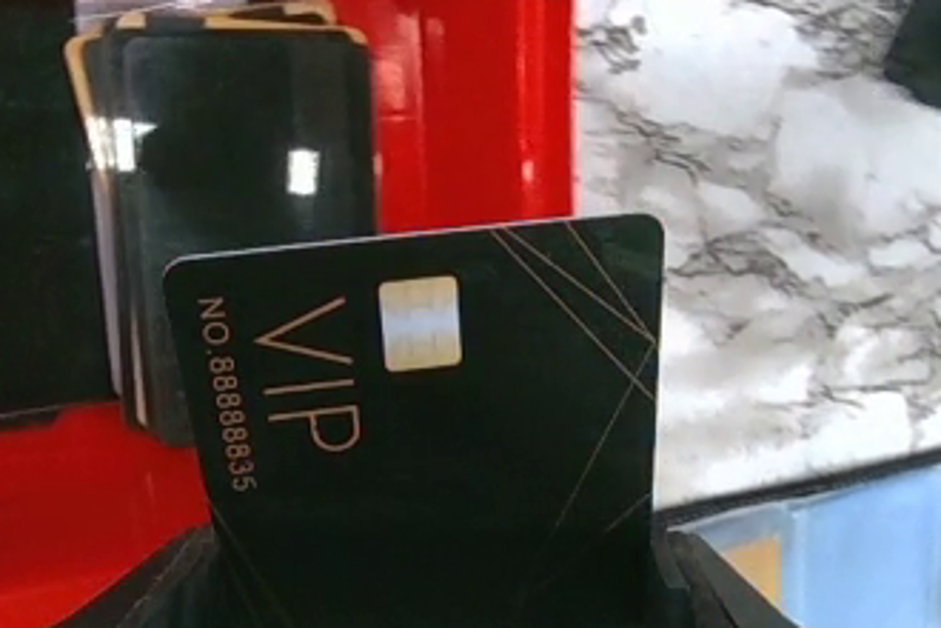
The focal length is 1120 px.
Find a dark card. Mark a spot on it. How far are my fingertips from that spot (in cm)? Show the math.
Where the fingertips would meet: at (443, 558), depth ≈ 14.9 cm
Dark card: at (423, 409), depth ≈ 12.8 cm
Forward = object depth - fingertip depth = 12.8 - 14.9 = -2.1 cm
Right of the fingertips ≈ -0.1 cm
Down from the fingertips ≈ -2.0 cm
Straight-line distance = √(forward² + right² + down²) = √((-2.1)² + (-0.1)² + (-2.0)²) = 2.9 cm
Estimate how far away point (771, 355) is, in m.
0.328
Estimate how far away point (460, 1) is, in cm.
23.9
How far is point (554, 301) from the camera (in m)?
0.124
